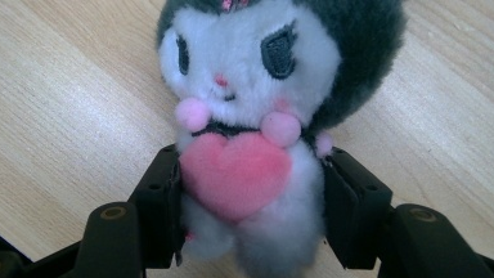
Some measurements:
- Tell me if the pink heart at (236, 169) would slide into a 0.01 m opening without touching the sides. Reply YES or NO.
- NO
